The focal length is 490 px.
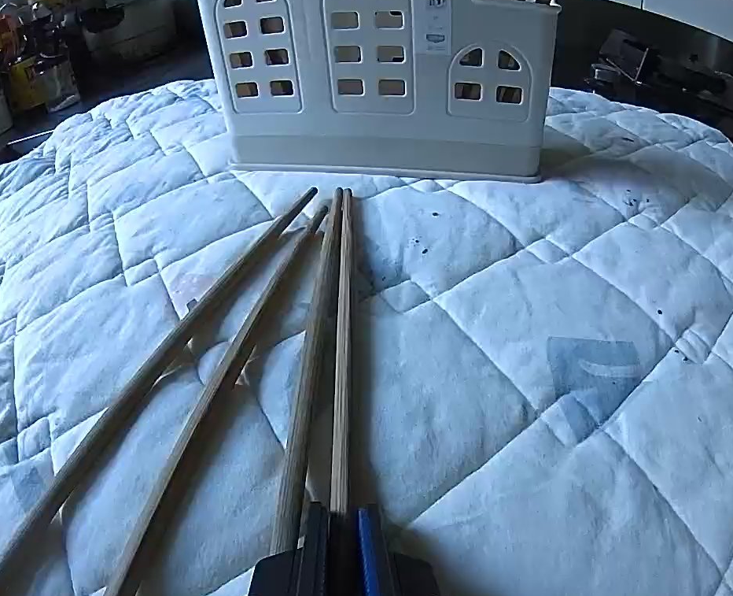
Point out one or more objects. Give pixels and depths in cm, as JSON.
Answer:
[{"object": "white plastic utensil holder", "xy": [378, 50], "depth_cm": 23.0}, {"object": "white quilted cloth", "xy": [613, 351], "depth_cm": 16.4}]

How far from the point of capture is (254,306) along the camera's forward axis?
0.18m

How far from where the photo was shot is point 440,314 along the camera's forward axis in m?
0.18

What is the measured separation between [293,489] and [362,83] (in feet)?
0.68

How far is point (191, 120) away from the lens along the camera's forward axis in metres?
0.39

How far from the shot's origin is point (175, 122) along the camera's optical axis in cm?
39.6

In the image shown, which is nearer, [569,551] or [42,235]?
[569,551]

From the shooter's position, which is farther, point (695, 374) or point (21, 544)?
point (695, 374)

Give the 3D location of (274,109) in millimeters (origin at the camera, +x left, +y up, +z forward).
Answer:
(51, 112, 265)

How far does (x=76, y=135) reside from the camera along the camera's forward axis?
427 millimetres

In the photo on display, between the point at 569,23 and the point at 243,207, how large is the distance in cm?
87.3

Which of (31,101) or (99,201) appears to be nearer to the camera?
(99,201)

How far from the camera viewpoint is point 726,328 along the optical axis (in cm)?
17.3

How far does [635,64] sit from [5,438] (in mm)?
829

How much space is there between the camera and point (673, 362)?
0.16 meters

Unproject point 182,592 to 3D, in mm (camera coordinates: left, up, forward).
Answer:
(48, -74, 102)

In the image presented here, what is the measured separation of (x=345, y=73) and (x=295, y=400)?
7.10 inches

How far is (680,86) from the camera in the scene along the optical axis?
1.894ft
